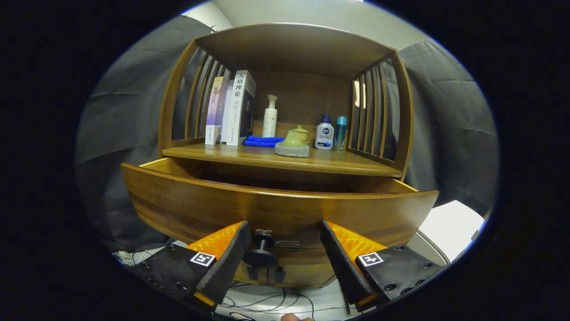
how far away is the table located at (285, 161) from the camera in this shot Its depth is about 243 mm.
how far the table located at (285, 161) from point (274, 130) Straight line: 270 mm.
Which is closer: point (230, 205), point (216, 127)? Point (230, 205) is nearer.
What distance separates point (354, 133) from the camera? The camera is 523 mm from point (354, 133).
How far from the camera would you say point (335, 164) is? It's 259 mm away.
How far away does point (274, 130) sit from the point where this was shot? Looks like 477 mm.
